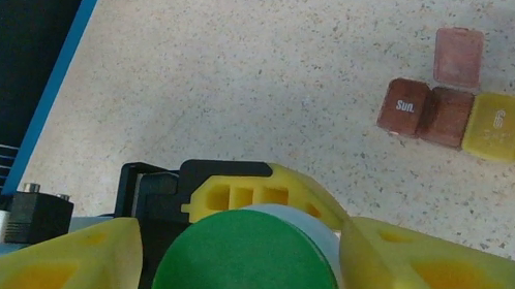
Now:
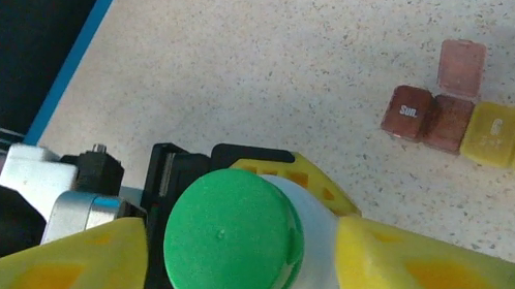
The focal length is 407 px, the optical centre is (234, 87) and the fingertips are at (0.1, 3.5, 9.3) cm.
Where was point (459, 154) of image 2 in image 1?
[461, 149]
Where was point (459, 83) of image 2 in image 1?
[457, 73]
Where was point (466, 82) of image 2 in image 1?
[465, 72]
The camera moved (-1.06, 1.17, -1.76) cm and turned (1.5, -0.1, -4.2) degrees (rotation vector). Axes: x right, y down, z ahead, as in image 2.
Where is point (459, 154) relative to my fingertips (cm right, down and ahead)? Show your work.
In image 1: (461, 149)
Lens distortion: small
Corrected for the turn = (461, 149) rotated by (-1.5, 0.1, 4.2) degrees = (457, 177)
Shift in y = 177 - 154 = 23 px
Pixels from centre = 177 - 87 = 90 px
Depth = (focal length * move down - pixels from centre * move ahead) / shift = (407 * 1.17 - 90 * (-1.76)) / 23 = (476.19 - (-158.4)) / 23 = 634.59 / 23 = 27.6 cm
Right of the camera ~ 15.5 cm
Down from the camera ~ 4.6 cm
From the fingertips = (right, down, depth) - fingertips = (15.5, 4.6, 27.6) - (0.1, 3.5, 9.3) = (15.4, 1.1, 18.3) cm
Would closing now pinch that exact spot? no
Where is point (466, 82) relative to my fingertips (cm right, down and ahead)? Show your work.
In image 1: (465, 72)
Lens distortion: small
Corrected for the turn = (465, 72) rotated by (-1.5, 0.1, 4.2) degrees = (466, 100)
Shift in y = 100 - 82 = 18 px
Pixels from centre = 100 - 87 = 13 px
Depth = (focal length * move down - pixels from centre * move ahead) / shift = (407 * 1.17 - 13 * (-1.76)) / 18 = (476.19 - (-22.88)) / 18 = 499.07 / 18 = 27.7 cm
Right of the camera ~ 16.0 cm
Down from the camera ~ -0.4 cm
From the fingertips = (right, down, depth) - fingertips = (16.0, -0.4, 27.7) - (0.1, 3.5, 9.3) = (15.9, -3.9, 18.4) cm
Would closing now pinch that exact spot? no
